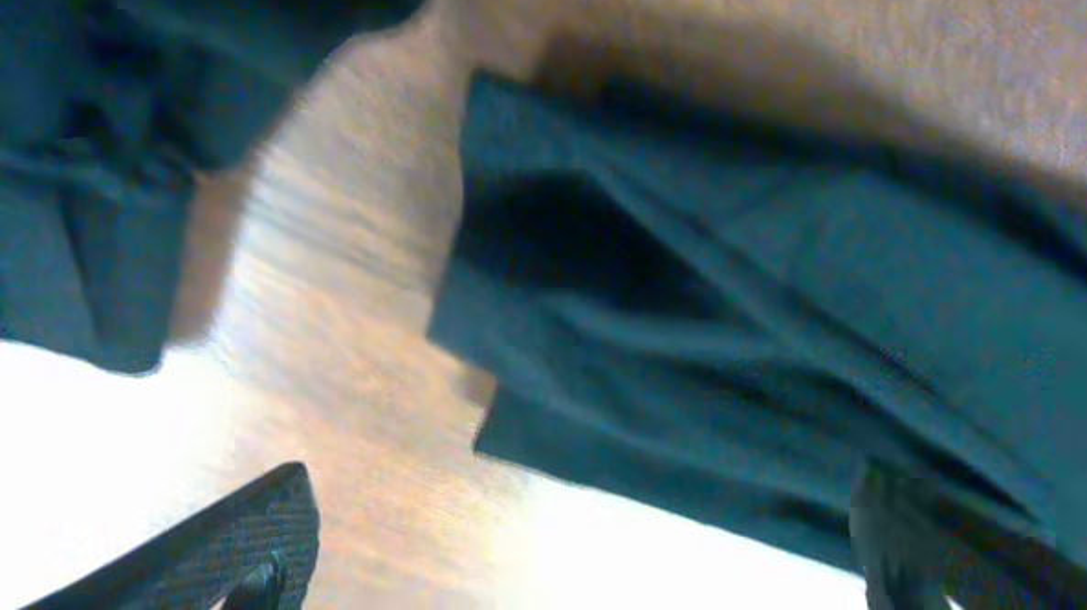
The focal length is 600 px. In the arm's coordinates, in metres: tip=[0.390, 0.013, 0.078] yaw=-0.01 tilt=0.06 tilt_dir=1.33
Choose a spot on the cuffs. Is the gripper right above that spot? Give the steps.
Cuffs: at (548, 317)
Where the gripper would land: (581, 306)
Gap right in the picture ≈ -0.009 m
Gap up in the picture ≈ -0.004 m
Picture right, in the arm's axes = (cos(yaw), sin(yaw)) = (cos(-0.01), sin(-0.01)) = (1.000, -0.010)
Picture up, in the arm's axes = (-sin(yaw), cos(yaw)) = (0.010, 1.000)
Move = gap right * picture right + gap up * picture up = -0.009 * (1.000, -0.010) + (-0.004) * (0.010, 1.000) = (-0.009, -0.004) m
Target = tip + move = (0.390, 0.013) + (-0.009, -0.004) = (0.381, 0.009) m
Distance to move = sqrt((-0.009)^2 + (-0.004)^2) = 0.010 m
Lined up (within 0.02 m)? 0.010 < 0.02, so yes
